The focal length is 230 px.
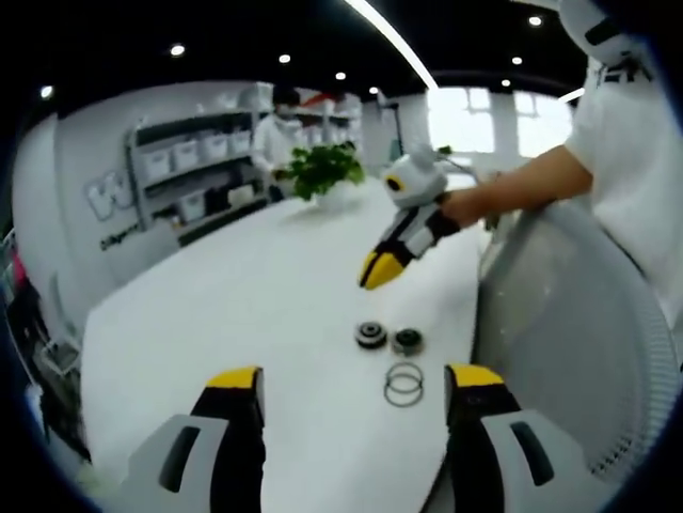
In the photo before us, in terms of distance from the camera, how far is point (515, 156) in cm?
336.7

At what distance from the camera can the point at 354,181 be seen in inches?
36.31

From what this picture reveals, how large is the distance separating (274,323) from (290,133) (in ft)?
5.561

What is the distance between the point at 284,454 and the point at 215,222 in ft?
9.155

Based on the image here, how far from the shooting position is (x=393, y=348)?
0.276m

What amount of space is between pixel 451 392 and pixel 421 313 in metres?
0.263

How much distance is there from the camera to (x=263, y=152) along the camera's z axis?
1.525 meters

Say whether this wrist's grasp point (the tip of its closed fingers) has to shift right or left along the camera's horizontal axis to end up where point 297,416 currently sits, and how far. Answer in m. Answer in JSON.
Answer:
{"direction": "left", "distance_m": 0.061}

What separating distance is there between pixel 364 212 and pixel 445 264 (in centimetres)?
50.5

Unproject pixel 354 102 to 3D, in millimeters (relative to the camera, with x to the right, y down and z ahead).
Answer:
(132, -3225, 3756)

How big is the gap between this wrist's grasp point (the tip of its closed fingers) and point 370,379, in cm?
15.5

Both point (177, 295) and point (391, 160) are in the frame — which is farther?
point (391, 160)

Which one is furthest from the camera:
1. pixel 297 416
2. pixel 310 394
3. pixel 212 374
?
pixel 212 374

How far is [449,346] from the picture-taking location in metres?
0.267

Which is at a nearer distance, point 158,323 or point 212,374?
point 212,374

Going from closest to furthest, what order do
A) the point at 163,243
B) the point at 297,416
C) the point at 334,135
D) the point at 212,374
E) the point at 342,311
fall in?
the point at 297,416 < the point at 212,374 < the point at 342,311 < the point at 163,243 < the point at 334,135

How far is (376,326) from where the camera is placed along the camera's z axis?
0.299 meters

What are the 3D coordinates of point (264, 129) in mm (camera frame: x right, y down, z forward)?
(-660, -1042, 1482)

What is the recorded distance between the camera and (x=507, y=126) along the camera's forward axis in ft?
10.466

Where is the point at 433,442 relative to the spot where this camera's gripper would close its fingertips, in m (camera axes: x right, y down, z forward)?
(0.080, 0.118, 0.044)

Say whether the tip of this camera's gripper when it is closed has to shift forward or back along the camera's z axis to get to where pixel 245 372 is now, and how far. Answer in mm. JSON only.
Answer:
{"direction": "back", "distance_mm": 19}

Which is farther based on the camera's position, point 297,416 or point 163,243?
point 163,243

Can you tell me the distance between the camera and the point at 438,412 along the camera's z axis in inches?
7.50

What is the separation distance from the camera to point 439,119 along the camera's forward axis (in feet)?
12.790

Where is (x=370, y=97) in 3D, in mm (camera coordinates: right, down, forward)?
(513, -3747, 4179)

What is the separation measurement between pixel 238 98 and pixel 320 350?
3055 millimetres

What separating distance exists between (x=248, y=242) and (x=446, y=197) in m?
0.724
